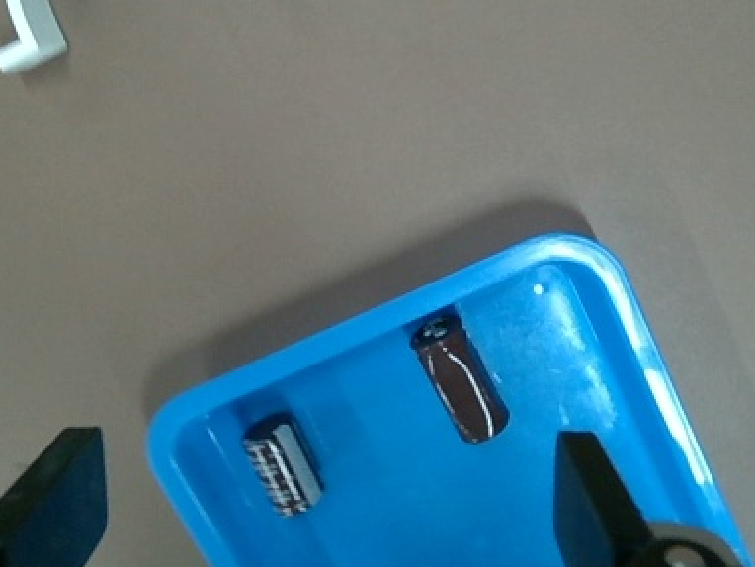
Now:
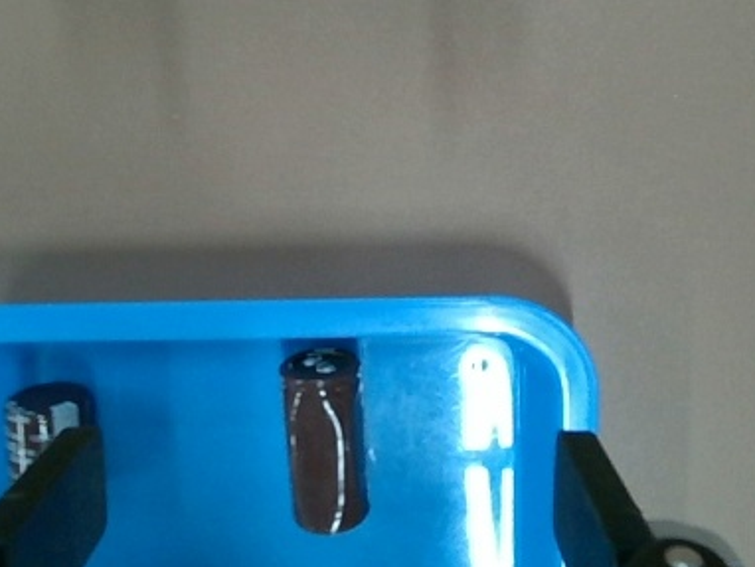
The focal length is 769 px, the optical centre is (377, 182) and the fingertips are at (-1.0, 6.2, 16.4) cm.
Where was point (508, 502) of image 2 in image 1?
[604, 371]
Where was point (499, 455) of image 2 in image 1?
[582, 343]
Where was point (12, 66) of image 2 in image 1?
[149, 222]
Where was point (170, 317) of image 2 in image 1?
[326, 341]
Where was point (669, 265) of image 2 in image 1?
[642, 167]
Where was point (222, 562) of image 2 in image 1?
[425, 489]
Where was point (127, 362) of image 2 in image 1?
[307, 384]
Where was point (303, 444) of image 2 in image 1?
[446, 388]
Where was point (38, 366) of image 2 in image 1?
[249, 411]
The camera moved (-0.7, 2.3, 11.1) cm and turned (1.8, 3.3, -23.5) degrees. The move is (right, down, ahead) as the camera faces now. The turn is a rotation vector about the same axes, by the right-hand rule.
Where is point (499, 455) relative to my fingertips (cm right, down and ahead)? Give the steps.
In image 1: (582, 343)
Lens distortion: small
Without the rotation = (582, 343) rotated by (-1.8, -3.3, 23.5) degrees = (453, 425)
Disparity in x = 453 - 499 = -46 px
Pixels from centre = 453 - 377 = 76 px
Depth = (focal length * move right - pixels from centre * move ahead) / disparity = (769 * (-0.7) - 76 * 11.1) / (-46) = (-538.3 - 843.6) / (-46) = -1381.9 / (-46) = 30.0 cm
Right of the camera = (x - centre x) * depth / focal length = (499 - 377) * 30.0 / 769 = 4.8 cm
Down from the camera = (y - centre y) * depth / focal length = (455 - 182) * 30.0 / 769 = 10.7 cm
Offset = (right, down, depth) - fingertips = (4.8, 10.7, 30.0) - (-1.0, 6.2, 16.4) = (5.8, 4.5, 13.6) cm
Between the fingers? no
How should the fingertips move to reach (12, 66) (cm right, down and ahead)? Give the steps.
In image 1: (149, 222)
Lens distortion: small
Without the rotation = (149, 222) rotated by (-1.8, -3.3, 23.5) degrees = (99, 141)
Disparity in x = 99 - 12 = 87 px
Pixels from centre = 99 - 377 = -278 px
Depth = (focal length * move right - pixels from centre * move ahead) / disparity = (769 * (-0.7) - (-278) * 11.1) / 87 = (-538.3 - (-3085.8)) / 87 = 2547.5 / 87 = 29.3 cm
Right of the camera = (x - centre x) * depth / focal length = (12 - 377) * 29.3 / 769 = -13.9 cm
Down from the camera = (y - centre y) * depth / focal length = (66 - 182) * 29.3 / 769 = -4.4 cm
Offset = (right, down, depth) - fingertips = (-13.9, -4.4, 29.3) - (-1.0, 6.2, 16.4) = (-12.9, -10.6, 12.9) cm
Between the fingers? no
